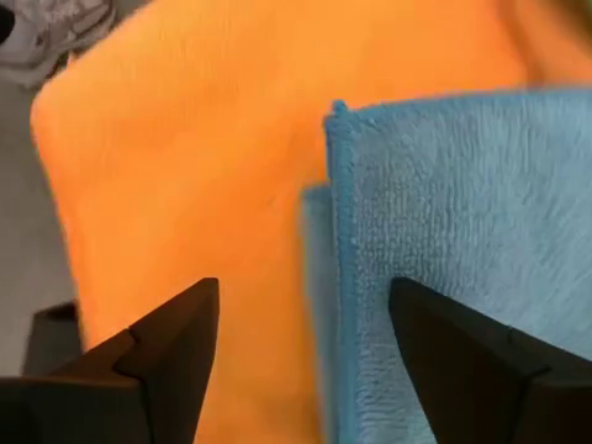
Question: Please tell me the depth of the folded sky-blue towel at (498, 234) as seen from the camera. Give it in inches.
Answer: approximately 4.4 inches

Question: camera to pixel (243, 133) distance pls
Give it in inches.
Answer: approximately 5.4 inches

Question: Could you estimate how far the orange towel at (216, 162) is from the camera, in inches?
Answer: approximately 5.3 inches

